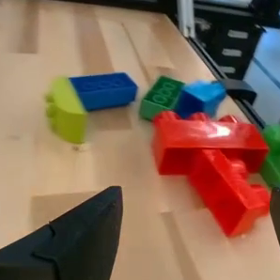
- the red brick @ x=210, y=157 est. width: 43 millimetres
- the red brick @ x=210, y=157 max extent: 68 millimetres
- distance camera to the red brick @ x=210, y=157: 240 millimetres
